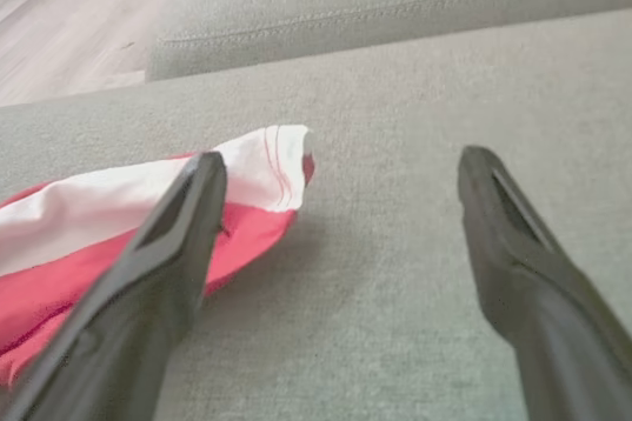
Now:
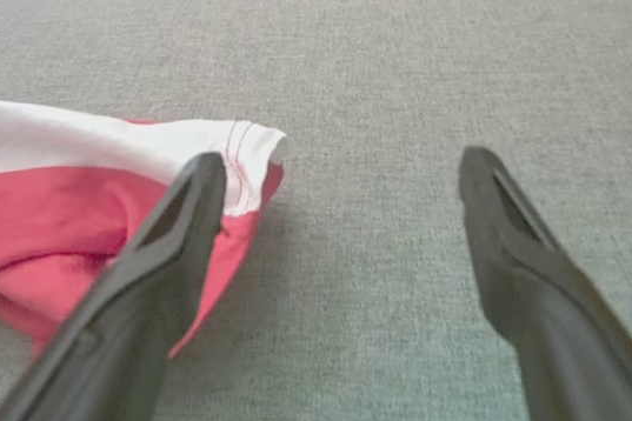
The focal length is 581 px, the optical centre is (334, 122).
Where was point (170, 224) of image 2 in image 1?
on the gripper
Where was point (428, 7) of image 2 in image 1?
hidden
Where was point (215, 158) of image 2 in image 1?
on the gripper
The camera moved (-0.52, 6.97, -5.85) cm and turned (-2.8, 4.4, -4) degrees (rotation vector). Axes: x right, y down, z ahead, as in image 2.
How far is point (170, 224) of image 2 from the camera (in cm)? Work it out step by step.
In image 1: it moves with the camera, so can't triangulate
Depth by eye ≈ 8.9 cm
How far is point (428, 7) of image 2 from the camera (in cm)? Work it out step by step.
In image 1: hidden, so can't triangulate
Depth by eye ≈ 28.1 cm
